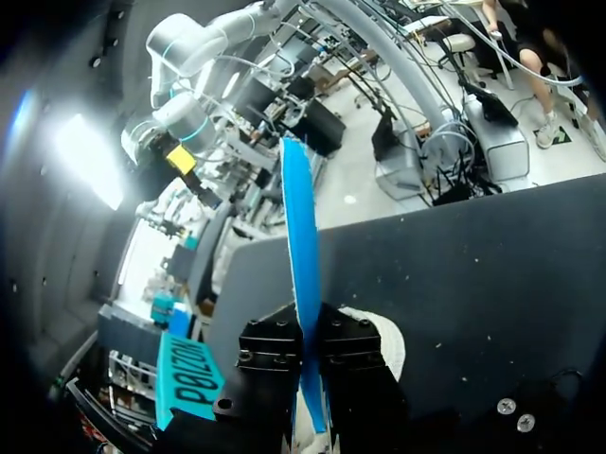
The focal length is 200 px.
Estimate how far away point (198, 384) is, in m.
0.272
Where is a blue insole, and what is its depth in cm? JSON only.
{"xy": [302, 236], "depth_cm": 7.9}
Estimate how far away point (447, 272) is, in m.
0.144
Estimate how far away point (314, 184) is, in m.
2.014
